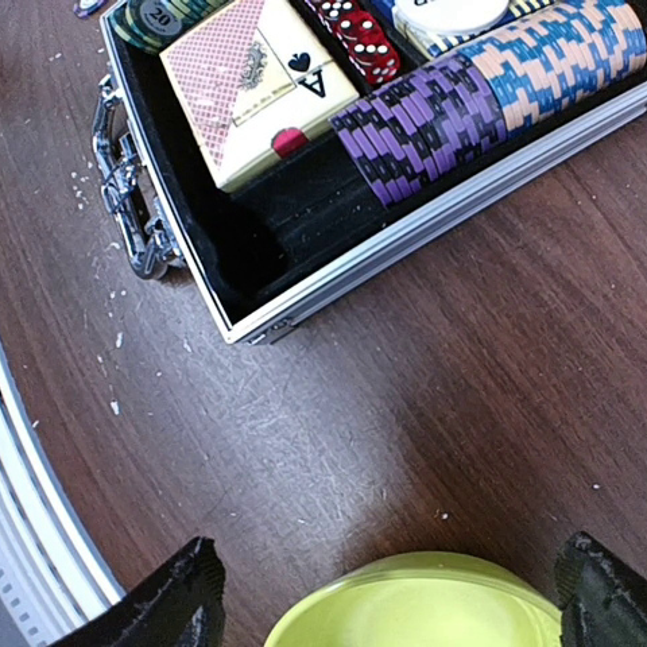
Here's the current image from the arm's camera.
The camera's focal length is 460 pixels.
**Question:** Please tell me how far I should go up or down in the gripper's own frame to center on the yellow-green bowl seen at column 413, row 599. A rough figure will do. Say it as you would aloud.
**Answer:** Down: eight centimetres.

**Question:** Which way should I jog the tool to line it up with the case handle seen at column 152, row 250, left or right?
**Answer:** Left.

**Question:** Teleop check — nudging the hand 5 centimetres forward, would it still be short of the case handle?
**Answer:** Yes.

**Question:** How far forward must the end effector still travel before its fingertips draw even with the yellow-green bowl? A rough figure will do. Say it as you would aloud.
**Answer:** Four centimetres.

